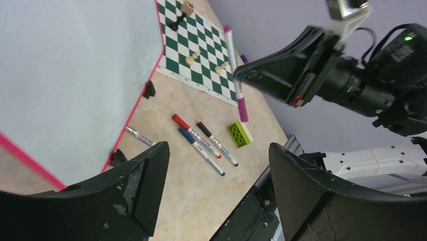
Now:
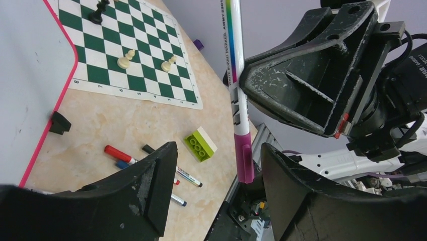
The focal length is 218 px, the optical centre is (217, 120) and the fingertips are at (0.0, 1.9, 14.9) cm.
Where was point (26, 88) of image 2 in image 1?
[140, 59]
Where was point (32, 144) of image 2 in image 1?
[135, 98]
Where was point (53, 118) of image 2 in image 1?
[148, 84]
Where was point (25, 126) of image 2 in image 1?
[136, 83]
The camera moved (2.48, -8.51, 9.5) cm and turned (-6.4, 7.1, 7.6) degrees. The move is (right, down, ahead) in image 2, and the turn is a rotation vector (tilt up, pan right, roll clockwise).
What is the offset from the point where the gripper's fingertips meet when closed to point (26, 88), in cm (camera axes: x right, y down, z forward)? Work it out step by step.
Same point in image 1: (140, 59)
Lens distortion: small
With the camera's turn undone = (140, 59) rotated by (6.4, -7.1, -7.6) degrees = (94, 41)
Parallax in x = 94 - 26 = 68 px
Pixels from centre = 94 - 217 = -123 px
Depth = (focal length * move right - pixels from centre * move ahead) / parallax = (218 * 2.48 - (-123) * 9.5) / 68 = (540.64 - (-1168.5)) / 68 = 1709.14 / 68 = 25.1 cm
Right of the camera: about -22.2 cm
Down from the camera: about -3.8 cm
Offset = (right, down, depth) - fingertips = (-22.2, -3.8, 25.1) - (0.0, 1.9, 14.9) = (-22.2, -5.7, 10.2) cm
Would closing now pinch that exact spot? no
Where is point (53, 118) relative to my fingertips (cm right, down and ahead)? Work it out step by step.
Same point in image 1: (148, 84)
Lens distortion: small
With the camera's turn undone = (148, 84) rotated by (6.4, -7.1, -7.6) degrees = (109, 68)
Parallax in x = 109 - 53 = 56 px
Pixels from centre = 109 - 217 = -108 px
Depth = (focal length * move right - pixels from centre * move ahead) / parallax = (218 * 2.48 - (-108) * 9.5) / 56 = (540.64 - (-1026)) / 56 = 1566.64 / 56 = 28.0 cm
Right of the camera: about -21.3 cm
Down from the camera: about -0.2 cm
Offset = (right, down, depth) - fingertips = (-21.3, -0.2, 28.0) - (0.0, 1.9, 14.9) = (-21.3, -2.1, 13.1) cm
Would closing now pinch that exact spot? no
